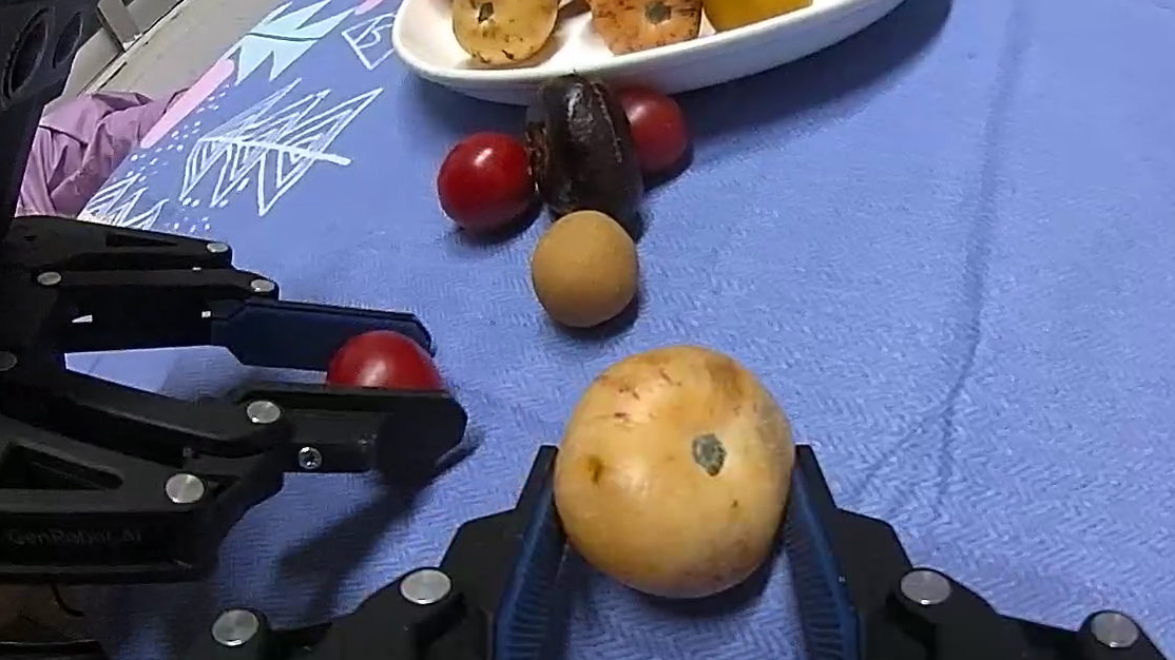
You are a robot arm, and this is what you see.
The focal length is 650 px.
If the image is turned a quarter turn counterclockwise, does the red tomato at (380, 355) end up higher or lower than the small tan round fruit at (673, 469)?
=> lower
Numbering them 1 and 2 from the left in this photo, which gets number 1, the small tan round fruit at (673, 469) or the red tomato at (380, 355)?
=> the red tomato
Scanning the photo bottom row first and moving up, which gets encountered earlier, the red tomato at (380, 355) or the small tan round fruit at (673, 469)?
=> the small tan round fruit
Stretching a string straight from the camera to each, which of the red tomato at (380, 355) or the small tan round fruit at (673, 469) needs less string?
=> the small tan round fruit
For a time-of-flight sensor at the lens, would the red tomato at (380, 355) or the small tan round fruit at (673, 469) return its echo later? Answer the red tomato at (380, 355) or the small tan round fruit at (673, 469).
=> the red tomato
